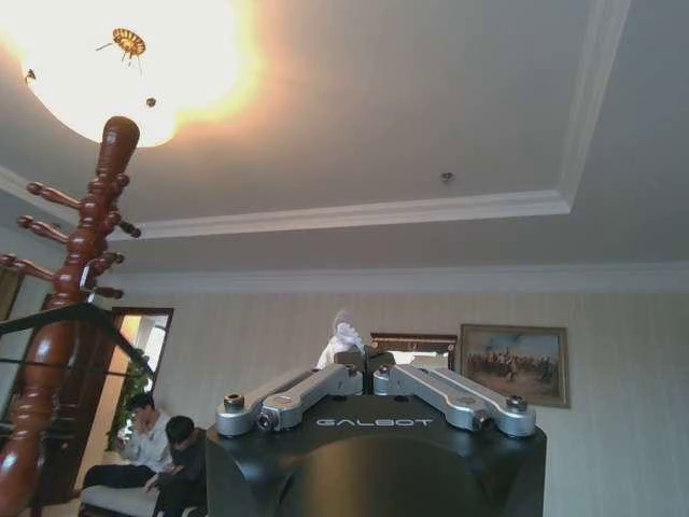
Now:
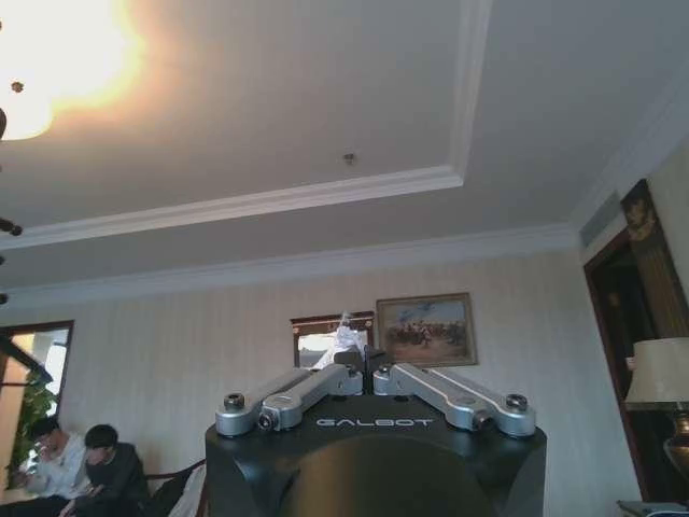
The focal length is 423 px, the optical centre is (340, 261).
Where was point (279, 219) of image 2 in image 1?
[369, 232]
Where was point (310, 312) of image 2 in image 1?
[390, 329]
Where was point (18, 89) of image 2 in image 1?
[152, 104]
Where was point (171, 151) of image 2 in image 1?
[274, 161]
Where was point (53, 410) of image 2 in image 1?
[149, 387]
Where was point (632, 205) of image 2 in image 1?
out of view
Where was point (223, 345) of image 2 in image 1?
[303, 349]
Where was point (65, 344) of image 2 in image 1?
[164, 328]
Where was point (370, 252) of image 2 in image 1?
[460, 273]
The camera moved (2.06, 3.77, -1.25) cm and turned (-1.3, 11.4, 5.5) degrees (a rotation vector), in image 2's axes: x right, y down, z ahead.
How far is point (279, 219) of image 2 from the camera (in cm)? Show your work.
Match in image 1: (369, 232)
Lens distortion: small
Without the rotation = (369, 232) rotated by (1.3, -11.4, -5.5) degrees = (281, 223)
Disparity in y = 223 - 219 = 4 px, too small to triangulate
Estimated depth ~ 326.6 cm
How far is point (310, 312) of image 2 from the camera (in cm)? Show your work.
Match in image 1: (390, 329)
Lens distortion: small
Without the rotation = (390, 329) rotated by (1.3, -11.4, -5.5) degrees = (311, 318)
Disparity in y = 318 - 312 = 6 px, too small to triangulate
Estimated depth ~ 384.2 cm
